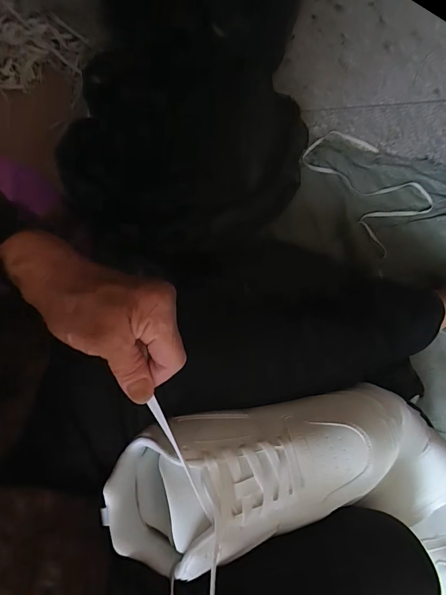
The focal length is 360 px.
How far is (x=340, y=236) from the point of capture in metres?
0.79

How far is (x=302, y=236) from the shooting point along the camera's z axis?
0.76 m

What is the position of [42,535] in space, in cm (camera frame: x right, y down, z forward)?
(-13.4, 17.6, 26.7)

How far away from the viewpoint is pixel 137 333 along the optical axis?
23.3 cm

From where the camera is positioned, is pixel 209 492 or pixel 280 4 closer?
pixel 209 492

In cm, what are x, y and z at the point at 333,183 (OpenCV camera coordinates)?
(26.9, -27.9, 88.0)

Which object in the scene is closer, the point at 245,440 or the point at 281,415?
the point at 245,440

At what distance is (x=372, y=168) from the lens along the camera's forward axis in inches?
34.94

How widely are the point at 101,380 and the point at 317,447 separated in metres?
0.19

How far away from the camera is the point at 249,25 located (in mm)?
683

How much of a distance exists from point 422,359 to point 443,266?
214mm

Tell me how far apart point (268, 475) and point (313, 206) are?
666 millimetres

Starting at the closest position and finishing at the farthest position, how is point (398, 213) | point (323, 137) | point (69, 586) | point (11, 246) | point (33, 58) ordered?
point (11, 246)
point (69, 586)
point (398, 213)
point (323, 137)
point (33, 58)

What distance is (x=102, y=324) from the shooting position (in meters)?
0.21

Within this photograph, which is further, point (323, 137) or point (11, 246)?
point (323, 137)

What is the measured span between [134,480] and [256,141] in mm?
614

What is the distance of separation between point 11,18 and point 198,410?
2.25 metres

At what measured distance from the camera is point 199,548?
0.26 metres

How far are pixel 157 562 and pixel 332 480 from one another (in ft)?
0.51

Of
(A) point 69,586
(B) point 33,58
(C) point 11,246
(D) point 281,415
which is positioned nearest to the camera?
(C) point 11,246

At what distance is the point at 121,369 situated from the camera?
24.3 centimetres

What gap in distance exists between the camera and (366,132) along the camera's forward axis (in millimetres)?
932

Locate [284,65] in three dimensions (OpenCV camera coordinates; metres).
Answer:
(0.193, -0.728, 1.134)
